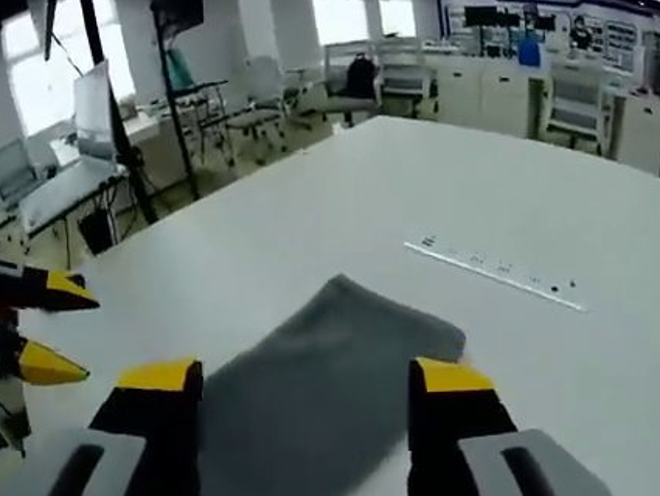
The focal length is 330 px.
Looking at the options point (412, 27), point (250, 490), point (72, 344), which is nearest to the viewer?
point (250, 490)

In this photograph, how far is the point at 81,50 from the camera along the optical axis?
2.746 m

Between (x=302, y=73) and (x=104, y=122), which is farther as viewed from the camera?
(x=302, y=73)

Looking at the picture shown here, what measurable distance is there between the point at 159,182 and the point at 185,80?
4.886 feet

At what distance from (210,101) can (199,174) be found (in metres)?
0.904

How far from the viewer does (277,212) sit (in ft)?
1.991

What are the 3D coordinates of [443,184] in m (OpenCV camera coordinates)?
(0.228, -0.123, 0.623)

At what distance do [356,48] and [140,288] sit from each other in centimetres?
278.1

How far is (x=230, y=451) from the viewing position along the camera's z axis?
0.243 m

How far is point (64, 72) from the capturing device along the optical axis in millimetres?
2758

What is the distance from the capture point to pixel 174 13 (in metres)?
1.328

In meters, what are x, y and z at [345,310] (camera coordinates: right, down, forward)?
(0.018, 0.071, 0.372)

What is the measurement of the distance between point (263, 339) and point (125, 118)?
2.840 metres

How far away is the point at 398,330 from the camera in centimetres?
33.7

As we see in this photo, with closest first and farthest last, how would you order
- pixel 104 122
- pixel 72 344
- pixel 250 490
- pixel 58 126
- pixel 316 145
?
pixel 250 490 → pixel 72 344 → pixel 104 122 → pixel 316 145 → pixel 58 126

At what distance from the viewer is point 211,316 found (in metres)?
0.402

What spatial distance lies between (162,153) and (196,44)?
2.385m

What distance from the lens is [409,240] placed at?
489 millimetres

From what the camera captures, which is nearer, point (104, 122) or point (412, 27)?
point (104, 122)

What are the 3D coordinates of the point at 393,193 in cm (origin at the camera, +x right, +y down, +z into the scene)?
(12.2, -10.2, 61.4)

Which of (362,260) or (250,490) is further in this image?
(362,260)

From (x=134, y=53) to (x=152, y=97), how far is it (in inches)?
28.27

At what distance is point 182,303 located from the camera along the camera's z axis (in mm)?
423
